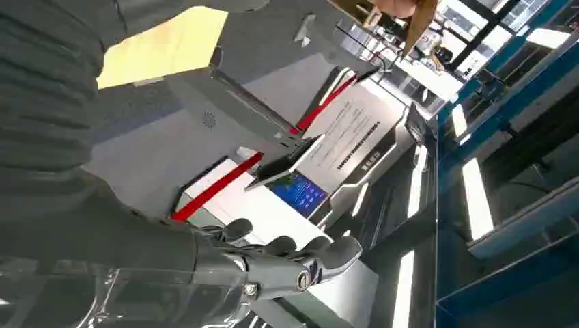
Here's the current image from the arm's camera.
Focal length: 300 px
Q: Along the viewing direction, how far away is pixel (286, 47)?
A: Approx. 3.56 m.
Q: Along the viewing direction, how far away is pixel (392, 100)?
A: Approx. 6.02 m.
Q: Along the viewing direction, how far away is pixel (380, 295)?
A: Approx. 3.34 m.
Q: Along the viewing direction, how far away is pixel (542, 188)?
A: Approx. 2.58 m.
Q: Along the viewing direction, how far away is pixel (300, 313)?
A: Approx. 3.53 m.
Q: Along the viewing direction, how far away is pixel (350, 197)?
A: Approx. 6.45 m.
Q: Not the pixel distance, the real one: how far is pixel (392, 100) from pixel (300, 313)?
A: Approx. 4.44 m.
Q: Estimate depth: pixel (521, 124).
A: Approx. 3.36 m.
